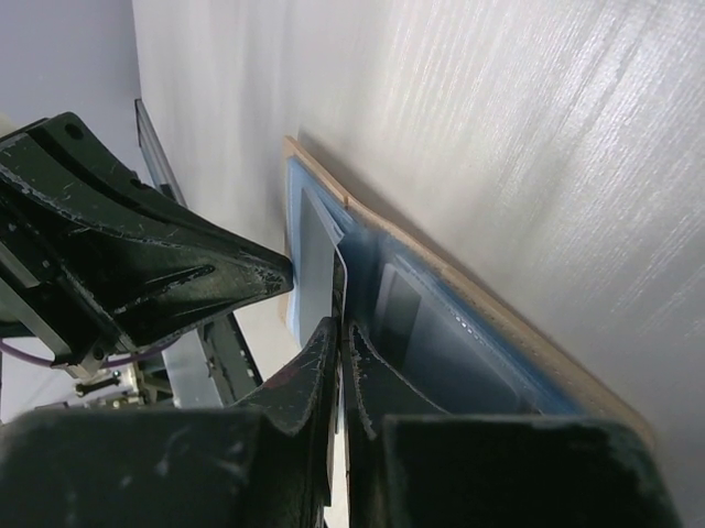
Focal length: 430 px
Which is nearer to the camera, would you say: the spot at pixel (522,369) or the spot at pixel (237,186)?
spot at pixel (522,369)
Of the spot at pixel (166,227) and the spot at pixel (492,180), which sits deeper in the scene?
spot at pixel (166,227)
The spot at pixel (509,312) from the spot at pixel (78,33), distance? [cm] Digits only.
67.2
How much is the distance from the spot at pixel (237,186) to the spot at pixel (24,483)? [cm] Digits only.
25.7
